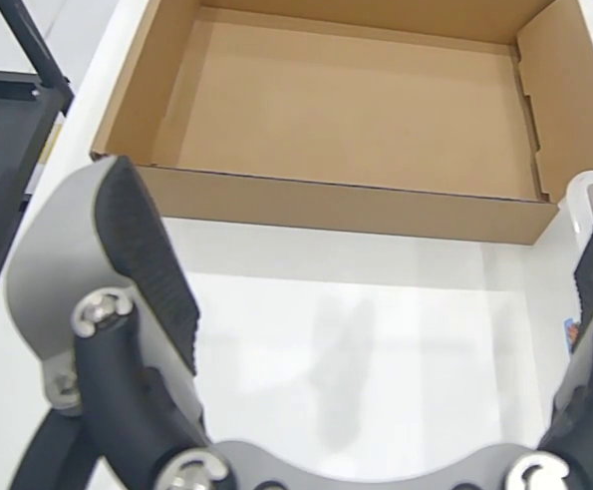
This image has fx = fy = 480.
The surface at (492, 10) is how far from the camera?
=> 14.6 in
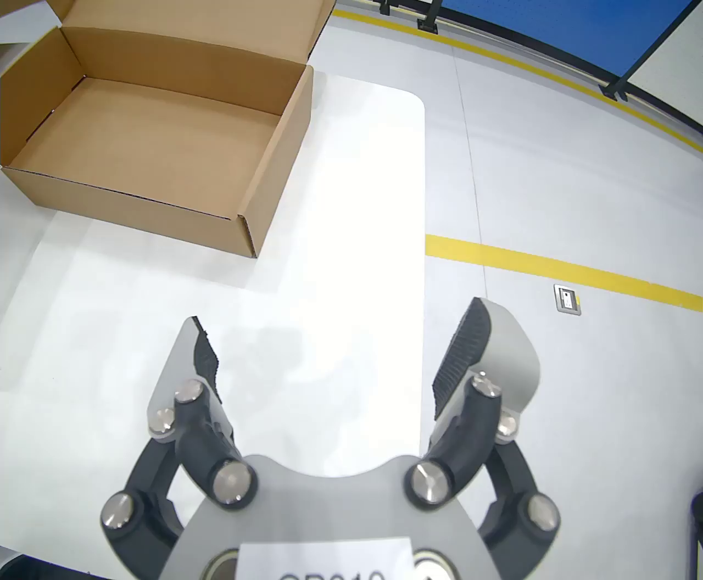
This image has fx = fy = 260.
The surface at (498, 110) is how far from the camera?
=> 50.4 in
